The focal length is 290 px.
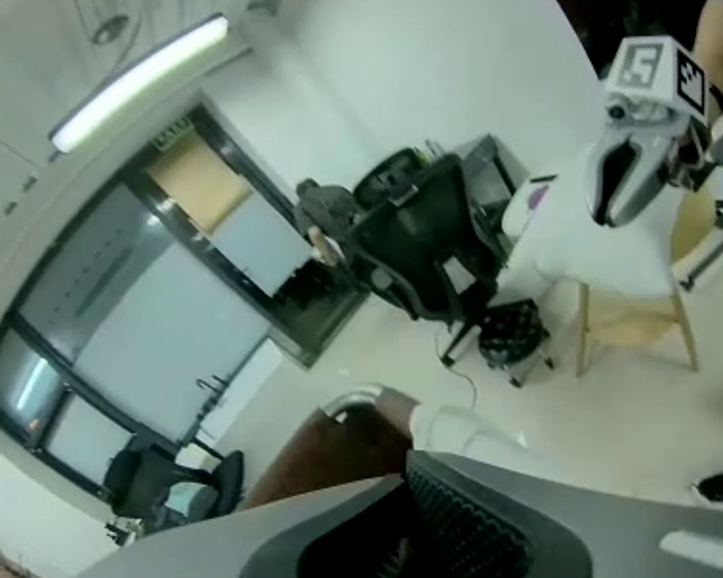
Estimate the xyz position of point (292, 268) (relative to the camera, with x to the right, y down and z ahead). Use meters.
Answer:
(-0.689, -0.215, 2.890)

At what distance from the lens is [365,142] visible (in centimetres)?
248.3

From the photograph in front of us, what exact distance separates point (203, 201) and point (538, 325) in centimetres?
281.0

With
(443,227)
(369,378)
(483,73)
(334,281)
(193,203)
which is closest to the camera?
(443,227)

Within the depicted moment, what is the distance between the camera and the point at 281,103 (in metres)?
2.40

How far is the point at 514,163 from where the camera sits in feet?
5.73

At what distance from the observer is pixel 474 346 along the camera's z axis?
1.63 m

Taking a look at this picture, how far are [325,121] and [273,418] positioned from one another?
2.56 meters

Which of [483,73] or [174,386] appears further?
[174,386]

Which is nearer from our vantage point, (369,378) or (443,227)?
(443,227)

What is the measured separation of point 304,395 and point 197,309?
1278mm

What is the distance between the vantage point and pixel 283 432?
206.7 cm

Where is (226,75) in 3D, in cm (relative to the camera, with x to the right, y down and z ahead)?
(-123.4, -189.8, 219.1)

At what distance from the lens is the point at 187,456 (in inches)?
67.93

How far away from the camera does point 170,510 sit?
49.30 inches

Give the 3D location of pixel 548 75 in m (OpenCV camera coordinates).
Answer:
(0.946, -1.180, 1.165)

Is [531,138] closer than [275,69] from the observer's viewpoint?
Yes

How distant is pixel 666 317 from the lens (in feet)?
2.22

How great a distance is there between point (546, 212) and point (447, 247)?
576 mm

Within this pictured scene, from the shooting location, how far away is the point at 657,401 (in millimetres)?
705

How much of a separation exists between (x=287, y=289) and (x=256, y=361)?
0.78 meters

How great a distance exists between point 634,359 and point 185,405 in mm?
3332

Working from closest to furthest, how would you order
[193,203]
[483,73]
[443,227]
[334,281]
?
[443,227] < [483,73] < [193,203] < [334,281]
